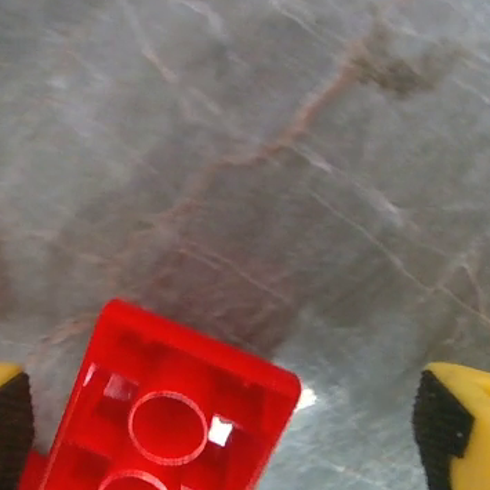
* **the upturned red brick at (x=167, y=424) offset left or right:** 0.3 in left.
